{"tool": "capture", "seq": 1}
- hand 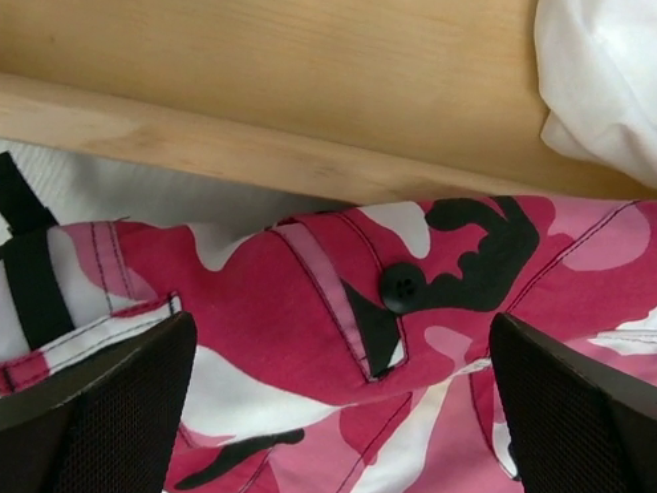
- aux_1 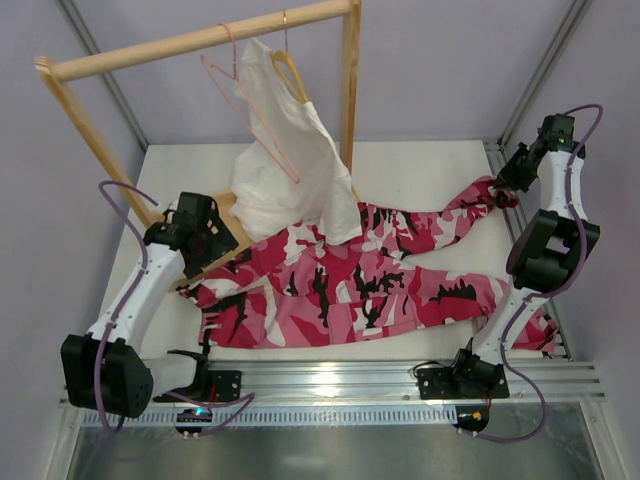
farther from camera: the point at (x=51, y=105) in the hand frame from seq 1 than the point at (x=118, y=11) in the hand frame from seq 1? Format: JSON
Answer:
{"estimate": false}
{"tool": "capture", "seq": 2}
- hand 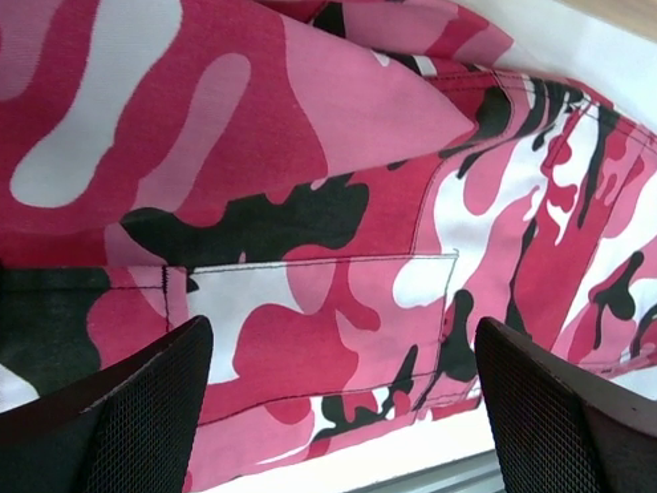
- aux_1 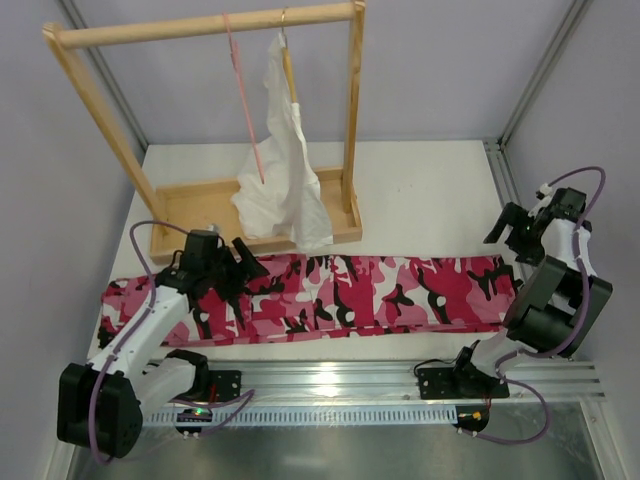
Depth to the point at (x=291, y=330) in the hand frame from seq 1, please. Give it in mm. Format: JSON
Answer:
{"estimate_mm": 177}
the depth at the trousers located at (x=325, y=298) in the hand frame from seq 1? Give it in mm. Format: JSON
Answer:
{"estimate_mm": 180}
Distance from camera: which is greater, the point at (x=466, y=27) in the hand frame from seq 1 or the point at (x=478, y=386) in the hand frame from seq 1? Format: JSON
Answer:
{"estimate": "point at (x=478, y=386) in the hand frame from seq 1"}
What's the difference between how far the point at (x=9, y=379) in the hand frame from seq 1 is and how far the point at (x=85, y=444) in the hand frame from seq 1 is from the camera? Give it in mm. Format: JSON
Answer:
{"estimate_mm": 75}
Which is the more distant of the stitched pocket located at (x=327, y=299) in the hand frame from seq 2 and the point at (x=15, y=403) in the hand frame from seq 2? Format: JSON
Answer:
{"estimate": "stitched pocket located at (x=327, y=299) in the hand frame from seq 2"}
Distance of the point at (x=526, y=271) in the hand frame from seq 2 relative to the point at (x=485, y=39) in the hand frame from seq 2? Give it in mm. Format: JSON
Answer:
{"estimate_mm": 151}
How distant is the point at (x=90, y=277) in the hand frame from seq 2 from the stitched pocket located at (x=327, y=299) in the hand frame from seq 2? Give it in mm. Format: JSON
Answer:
{"estimate_mm": 98}
